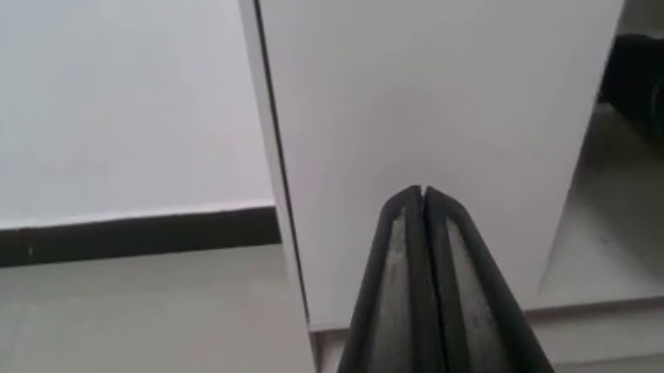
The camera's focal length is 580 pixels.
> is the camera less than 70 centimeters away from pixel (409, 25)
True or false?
true
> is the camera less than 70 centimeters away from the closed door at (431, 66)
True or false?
true
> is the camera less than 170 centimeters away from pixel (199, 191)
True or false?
true
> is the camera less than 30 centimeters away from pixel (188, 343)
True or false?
false
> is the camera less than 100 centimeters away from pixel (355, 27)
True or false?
true
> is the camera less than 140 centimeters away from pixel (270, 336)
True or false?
true
